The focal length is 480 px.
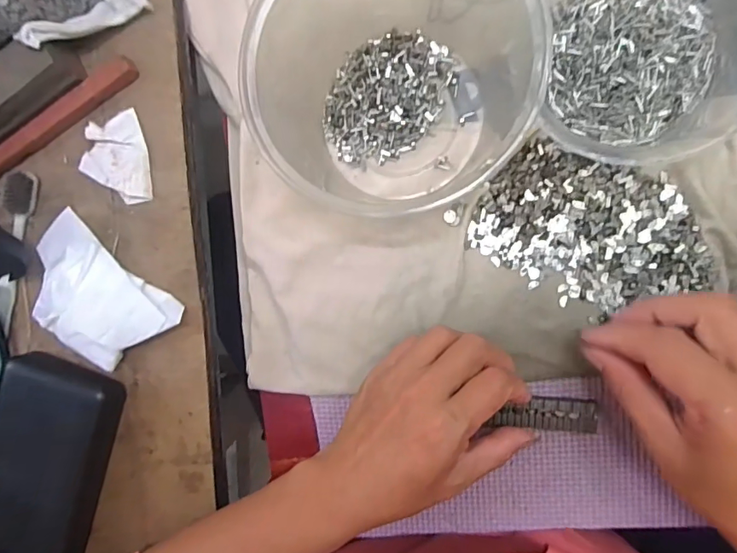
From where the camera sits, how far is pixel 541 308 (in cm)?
28.7

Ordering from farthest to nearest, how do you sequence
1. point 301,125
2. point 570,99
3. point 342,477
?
point 301,125 → point 570,99 → point 342,477

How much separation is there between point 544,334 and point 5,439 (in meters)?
0.35

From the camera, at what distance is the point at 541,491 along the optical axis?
295 mm

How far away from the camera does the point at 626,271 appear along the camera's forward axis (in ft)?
0.90

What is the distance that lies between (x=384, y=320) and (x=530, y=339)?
0.291 feet

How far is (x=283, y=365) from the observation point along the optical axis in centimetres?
31.7

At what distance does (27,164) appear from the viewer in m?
0.30

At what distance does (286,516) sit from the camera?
256mm

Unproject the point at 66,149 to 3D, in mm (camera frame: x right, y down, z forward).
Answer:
(-190, -79, 298)

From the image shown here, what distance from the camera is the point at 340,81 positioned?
0.31 metres

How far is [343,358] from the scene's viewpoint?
305mm

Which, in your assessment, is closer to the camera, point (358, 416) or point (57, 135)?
point (358, 416)

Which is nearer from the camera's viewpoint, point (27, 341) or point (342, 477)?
point (342, 477)

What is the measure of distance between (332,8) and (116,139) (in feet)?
0.50

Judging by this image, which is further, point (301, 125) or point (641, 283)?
point (301, 125)

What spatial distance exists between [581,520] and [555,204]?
193 millimetres

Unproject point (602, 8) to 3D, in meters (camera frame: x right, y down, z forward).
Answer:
(0.127, -0.144, 0.276)

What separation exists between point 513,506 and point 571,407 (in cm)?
7.5

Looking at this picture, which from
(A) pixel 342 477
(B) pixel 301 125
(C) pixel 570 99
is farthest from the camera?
(B) pixel 301 125

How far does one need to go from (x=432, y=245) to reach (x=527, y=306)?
6.8 centimetres

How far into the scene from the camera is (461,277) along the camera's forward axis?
11.63 inches

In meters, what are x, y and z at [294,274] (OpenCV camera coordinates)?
(-0.048, -0.001, 0.307)
